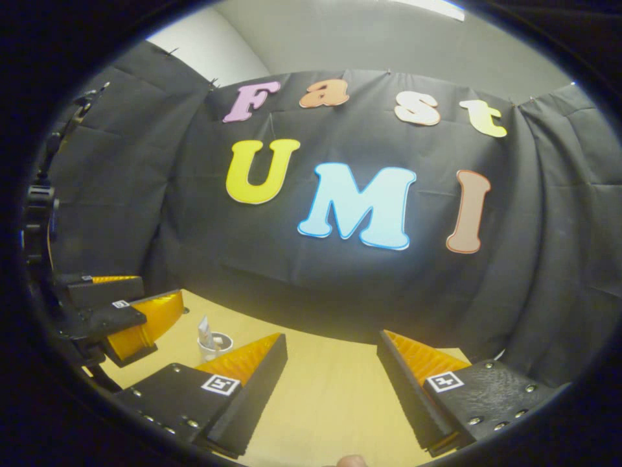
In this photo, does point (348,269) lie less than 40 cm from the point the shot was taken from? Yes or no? No
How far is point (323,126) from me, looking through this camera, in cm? I'd estimate 74.6 cm.
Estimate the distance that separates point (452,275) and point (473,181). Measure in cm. It comes to 38.4 cm.
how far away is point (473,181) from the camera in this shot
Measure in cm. Looks like 54.5 cm.
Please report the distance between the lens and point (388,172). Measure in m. It's roughly 0.645 m from the lens.
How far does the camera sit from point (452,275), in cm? I'd estimate 54.5 cm.
